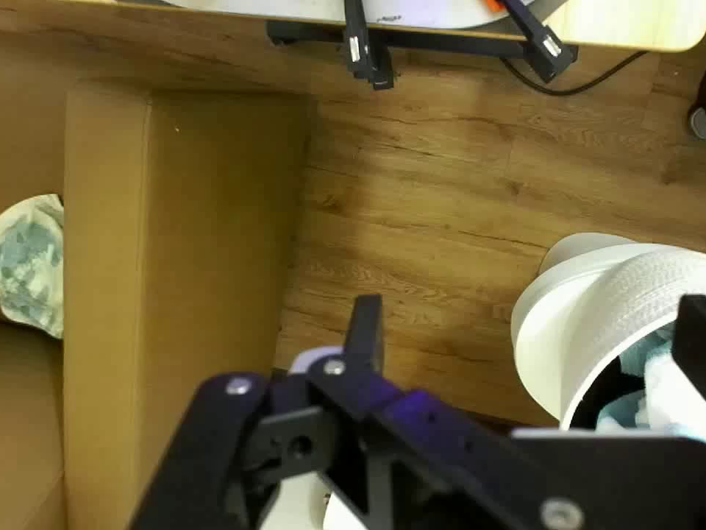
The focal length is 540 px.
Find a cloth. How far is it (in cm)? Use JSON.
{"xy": [18, 252], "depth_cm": 88.8}
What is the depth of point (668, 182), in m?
1.291
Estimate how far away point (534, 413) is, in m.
1.501
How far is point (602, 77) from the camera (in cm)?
122.7
